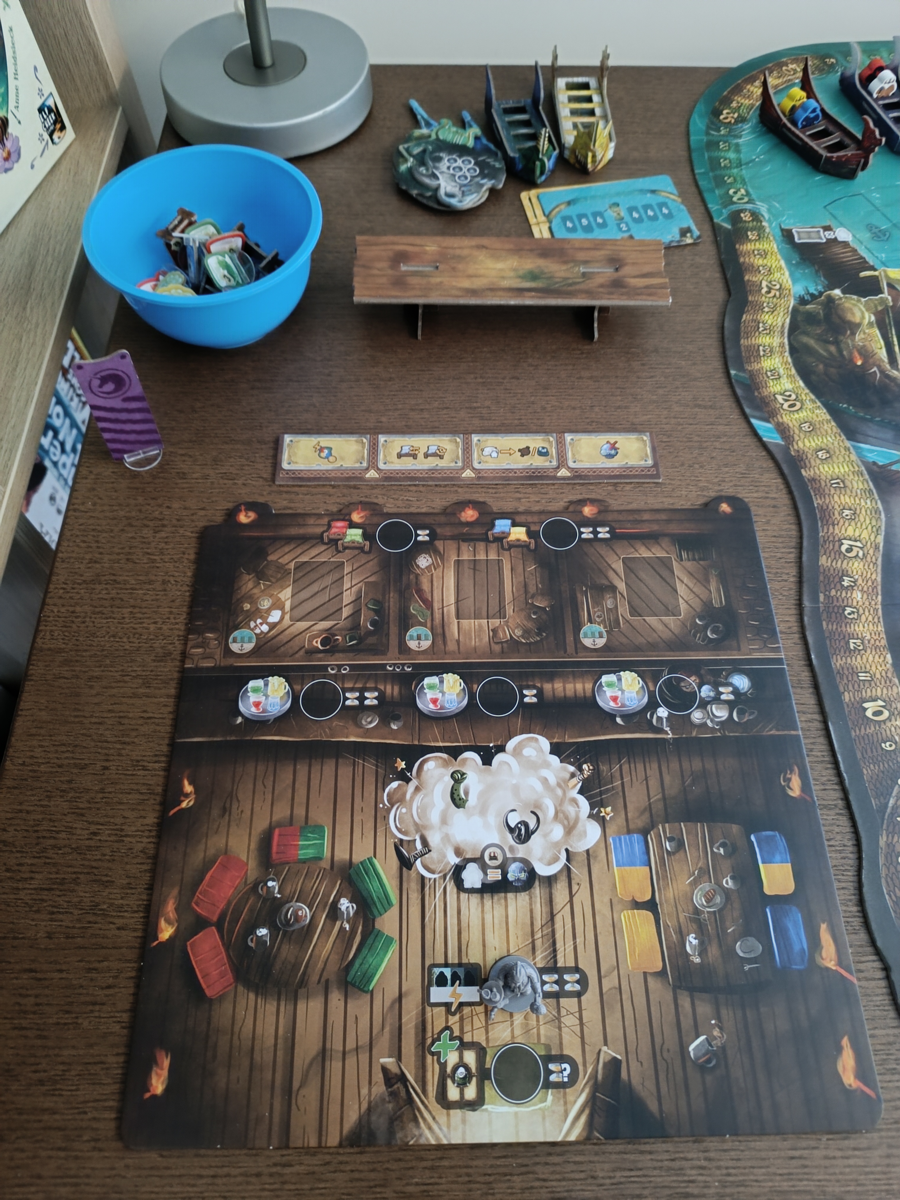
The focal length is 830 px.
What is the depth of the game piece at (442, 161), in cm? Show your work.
Endpoints: (394, 161), (504, 161)
True span ≈ 7.2 cm
Apparent span = 504 - 394 = 110 px
Depth = focal length × true span / apparent span = 830 × 7.2 / 110 = 54.3 cm
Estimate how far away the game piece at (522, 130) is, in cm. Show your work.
Endpoints: (488, 66), (513, 173)
True span ≈ 7.2 cm
Apparent span = √((513 - 488)² + (173 - 66)²) = 110 px
Depth = focal length × true span / apparent span = 830 × 7.2 / 110 = 54.3 cm
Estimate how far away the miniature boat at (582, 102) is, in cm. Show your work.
Endpoints: (554, 47), (592, 172)
True span ≈ 8.6 cm
Apparent span = √((592 - 554)² + (172 - 47)²) = 131 px
Depth = focal length × true span / apparent span = 830 × 8.6 / 131 = 54.5 cm
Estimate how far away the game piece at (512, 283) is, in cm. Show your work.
Endpoints: (353, 285), (670, 291)
True span ≈ 17.9 cm
Apparent span = √((670 - 353)² + (291 - 285)²) = 317 px
Depth = focal length × true span / apparent span = 830 × 17.9 / 317 = 46.9 cm
